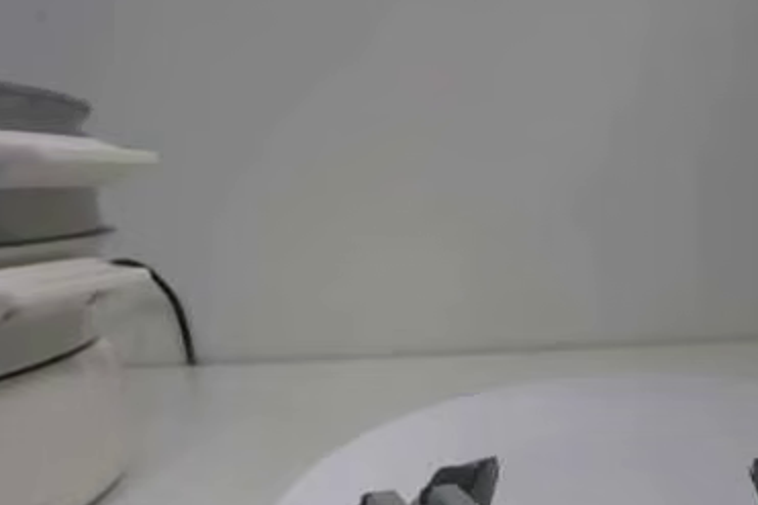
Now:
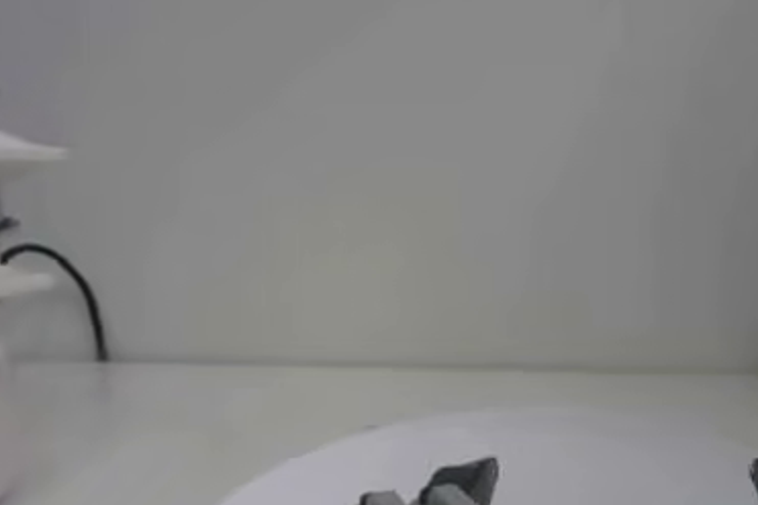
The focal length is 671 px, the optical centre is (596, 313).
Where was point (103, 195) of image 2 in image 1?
[180, 208]
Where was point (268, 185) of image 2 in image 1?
[328, 185]
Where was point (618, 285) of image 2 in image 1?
[671, 256]
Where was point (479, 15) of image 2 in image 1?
[515, 1]
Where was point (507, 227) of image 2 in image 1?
[558, 208]
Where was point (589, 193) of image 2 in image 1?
[636, 167]
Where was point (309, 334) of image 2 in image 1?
[376, 326]
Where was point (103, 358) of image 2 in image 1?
[191, 362]
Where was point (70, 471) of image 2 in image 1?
[172, 457]
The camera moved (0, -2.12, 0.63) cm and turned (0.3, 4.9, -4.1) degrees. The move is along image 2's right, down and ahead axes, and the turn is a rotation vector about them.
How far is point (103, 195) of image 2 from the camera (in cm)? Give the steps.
Match in image 1: (180, 208)
Lens distortion: small
Without the rotation = (180, 208) rotated by (-0.3, -4.9, 4.1) degrees = (106, 172)
Shift in y = 172 − 195 = -23 px
Pixels from centre = 172 − 313 = -141 px
Depth = (focal length × move down − pixels from centre × move ahead) ÷ shift = (671 × (-2.12) − (-141) × 0.63) ÷ (-23) = (-1422.52 − (-88.83)) ÷ (-23) = -1333.69 ÷ (-23) = 58.0 cm
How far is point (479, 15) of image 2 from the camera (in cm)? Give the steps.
Match in image 1: (515, 1)
Lens distortion: small
Without the rotation = (515, 1) rotated by (-0.3, -4.9, 4.1) degrees = (479, -6)
Shift in y = -6 − 15 = -21 px
Pixels from centre = -6 − 313 = -319 px
Depth = (focal length × move down − pixels from centre × move ahead) ÷ shift = (671 × (-2.12) − (-319) × 0.63) ÷ (-21) = (-1422.52 − (-200.97)) ÷ (-21) = -1221.55 ÷ (-21) = 58.2 cm
